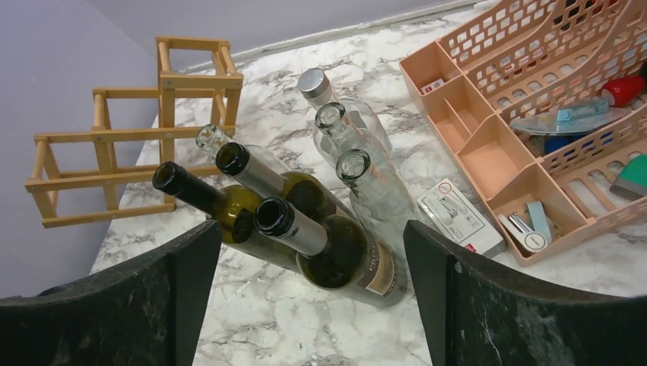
fingertip proximity the silver cap or the small bottle @ (293, 186) ... small bottle
